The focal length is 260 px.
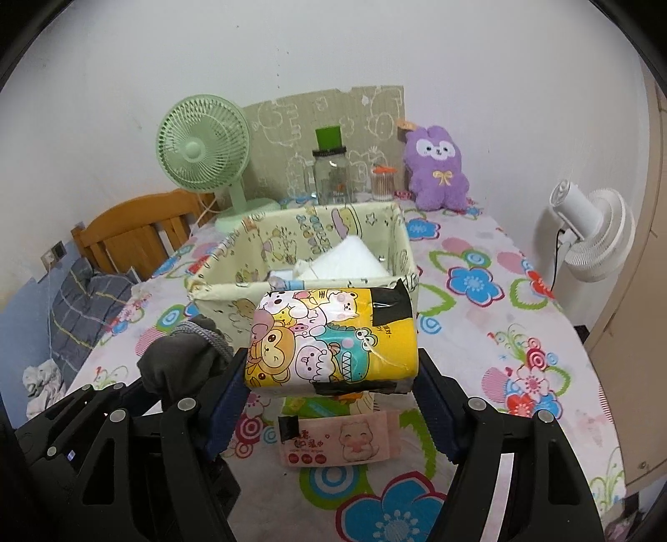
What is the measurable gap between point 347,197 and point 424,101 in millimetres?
327

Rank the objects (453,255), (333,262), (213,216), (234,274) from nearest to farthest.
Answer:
(333,262) < (234,274) < (453,255) < (213,216)

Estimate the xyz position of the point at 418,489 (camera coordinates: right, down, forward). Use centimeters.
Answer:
(6.3, 14.8, 13.5)

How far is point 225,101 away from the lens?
0.354 meters

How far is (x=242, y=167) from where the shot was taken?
45.5 centimetres

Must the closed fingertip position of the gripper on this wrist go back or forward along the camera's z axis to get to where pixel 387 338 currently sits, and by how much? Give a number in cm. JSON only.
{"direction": "back", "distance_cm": 3.1}

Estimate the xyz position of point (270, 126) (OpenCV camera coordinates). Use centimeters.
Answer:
(-15.8, -41.3, 55.9)

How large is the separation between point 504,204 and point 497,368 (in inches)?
23.92

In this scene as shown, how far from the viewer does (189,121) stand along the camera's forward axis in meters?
0.356

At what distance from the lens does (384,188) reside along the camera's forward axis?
55.7cm

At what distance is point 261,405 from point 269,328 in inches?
5.61

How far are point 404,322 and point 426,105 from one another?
624 mm

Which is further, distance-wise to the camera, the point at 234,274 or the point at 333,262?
the point at 234,274

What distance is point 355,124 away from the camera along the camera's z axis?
53.8 centimetres

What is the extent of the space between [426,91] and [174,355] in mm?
686

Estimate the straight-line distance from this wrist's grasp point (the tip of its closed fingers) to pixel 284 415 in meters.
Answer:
0.090

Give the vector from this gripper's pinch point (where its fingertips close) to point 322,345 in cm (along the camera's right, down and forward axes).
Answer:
(-0.4, -1.3, -2.9)

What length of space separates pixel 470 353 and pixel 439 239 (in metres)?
0.237

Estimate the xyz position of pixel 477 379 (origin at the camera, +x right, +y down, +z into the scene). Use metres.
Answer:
(0.135, 0.086, 0.199)

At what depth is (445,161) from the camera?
46.2 centimetres

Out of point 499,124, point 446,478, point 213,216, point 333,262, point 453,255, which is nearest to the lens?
point 446,478

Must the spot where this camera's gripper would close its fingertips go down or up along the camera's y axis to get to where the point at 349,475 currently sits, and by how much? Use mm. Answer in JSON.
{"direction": "down", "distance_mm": 105}

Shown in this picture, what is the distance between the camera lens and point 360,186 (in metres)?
0.640

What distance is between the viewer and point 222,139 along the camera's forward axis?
1.279ft

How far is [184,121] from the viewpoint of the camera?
0.355 m

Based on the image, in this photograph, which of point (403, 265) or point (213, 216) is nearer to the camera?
point (403, 265)

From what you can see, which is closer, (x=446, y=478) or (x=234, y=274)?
(x=446, y=478)
